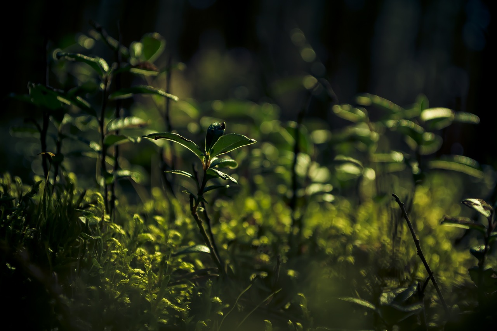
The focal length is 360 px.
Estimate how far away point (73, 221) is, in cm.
16.5
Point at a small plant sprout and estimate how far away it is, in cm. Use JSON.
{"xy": [209, 171], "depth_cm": 14.7}
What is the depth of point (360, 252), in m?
0.22
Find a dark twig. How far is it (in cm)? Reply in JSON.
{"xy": [421, 254], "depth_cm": 15.5}
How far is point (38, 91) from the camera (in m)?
0.17
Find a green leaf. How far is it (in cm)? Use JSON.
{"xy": [140, 91], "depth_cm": 17.4}
